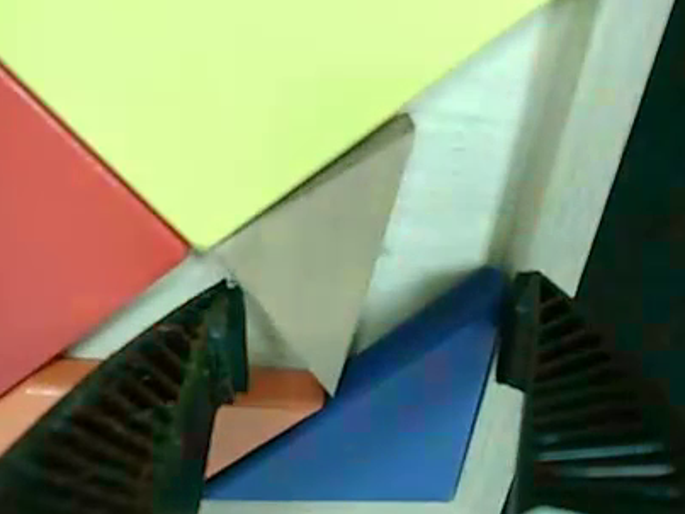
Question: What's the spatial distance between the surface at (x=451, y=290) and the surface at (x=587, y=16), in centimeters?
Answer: 4.9

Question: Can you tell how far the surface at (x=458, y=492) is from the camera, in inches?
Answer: 6.1

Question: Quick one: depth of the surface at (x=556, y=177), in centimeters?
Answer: 12.0

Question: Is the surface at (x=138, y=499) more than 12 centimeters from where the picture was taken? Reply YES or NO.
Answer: NO

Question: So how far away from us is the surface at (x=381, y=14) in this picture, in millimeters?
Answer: 102

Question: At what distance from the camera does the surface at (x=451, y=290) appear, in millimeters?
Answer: 132

